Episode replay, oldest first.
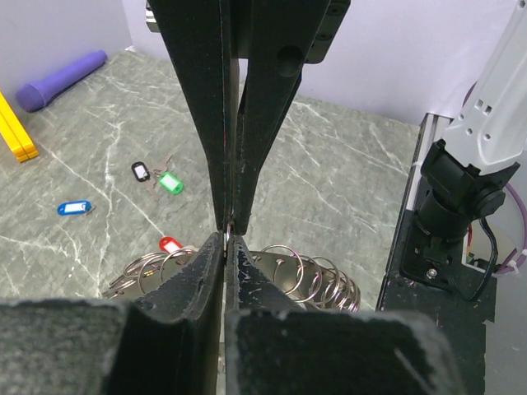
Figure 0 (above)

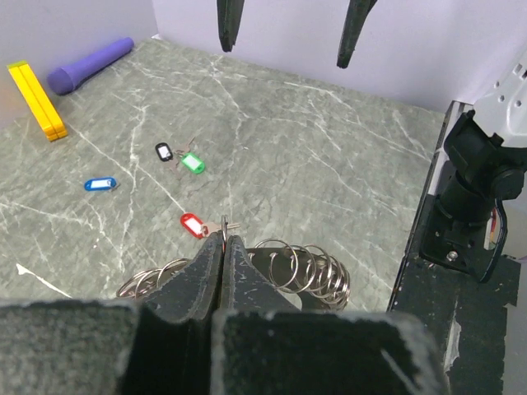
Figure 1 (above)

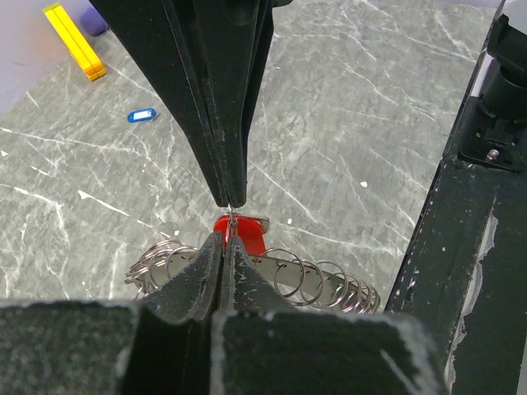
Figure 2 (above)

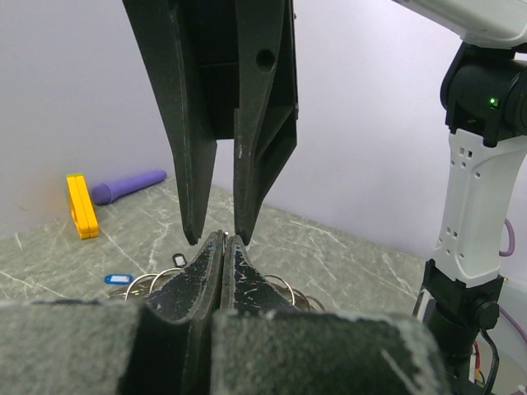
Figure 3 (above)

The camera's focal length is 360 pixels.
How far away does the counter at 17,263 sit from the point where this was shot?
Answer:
~23 inches
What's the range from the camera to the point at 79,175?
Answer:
~29 inches
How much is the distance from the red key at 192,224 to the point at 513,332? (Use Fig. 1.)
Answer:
~16 inches
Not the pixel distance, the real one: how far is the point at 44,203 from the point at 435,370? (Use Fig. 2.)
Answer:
~23 inches
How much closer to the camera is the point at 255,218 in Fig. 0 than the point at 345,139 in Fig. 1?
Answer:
4 inches
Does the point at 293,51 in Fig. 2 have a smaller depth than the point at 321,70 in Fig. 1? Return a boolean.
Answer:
true
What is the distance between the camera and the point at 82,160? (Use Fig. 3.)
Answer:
~30 inches
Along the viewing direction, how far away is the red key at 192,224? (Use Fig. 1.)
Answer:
~19 inches
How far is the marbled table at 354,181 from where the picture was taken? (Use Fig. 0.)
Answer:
~23 inches
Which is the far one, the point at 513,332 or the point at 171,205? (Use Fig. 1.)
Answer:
the point at 171,205
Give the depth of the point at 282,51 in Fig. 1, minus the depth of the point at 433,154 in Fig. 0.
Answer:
14 inches
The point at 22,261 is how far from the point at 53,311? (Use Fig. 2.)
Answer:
~20 inches
